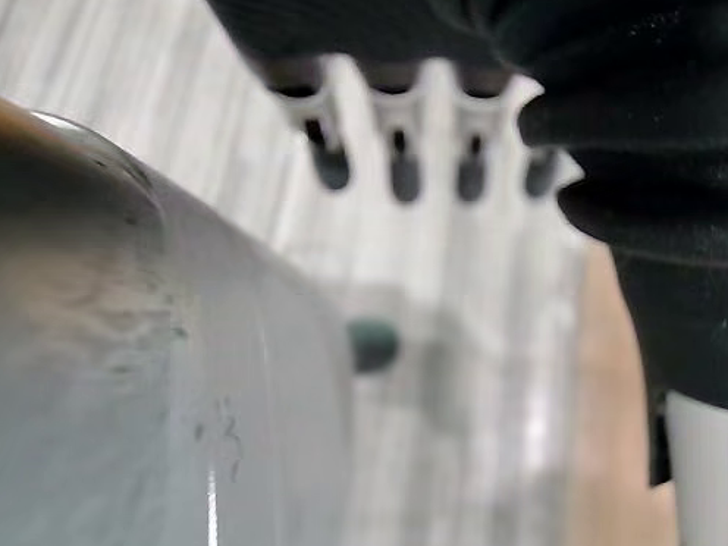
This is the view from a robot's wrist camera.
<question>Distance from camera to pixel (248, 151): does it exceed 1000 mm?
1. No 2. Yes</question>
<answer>1</answer>
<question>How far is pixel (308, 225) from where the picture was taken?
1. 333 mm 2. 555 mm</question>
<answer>2</answer>
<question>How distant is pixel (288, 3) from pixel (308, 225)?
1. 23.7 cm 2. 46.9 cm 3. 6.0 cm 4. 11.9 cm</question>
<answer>2</answer>
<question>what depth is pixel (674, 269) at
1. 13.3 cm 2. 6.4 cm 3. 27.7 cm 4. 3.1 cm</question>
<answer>2</answer>
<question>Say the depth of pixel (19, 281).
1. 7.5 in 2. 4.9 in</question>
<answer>2</answer>
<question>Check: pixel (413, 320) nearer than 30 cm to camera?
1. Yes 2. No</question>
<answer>2</answer>
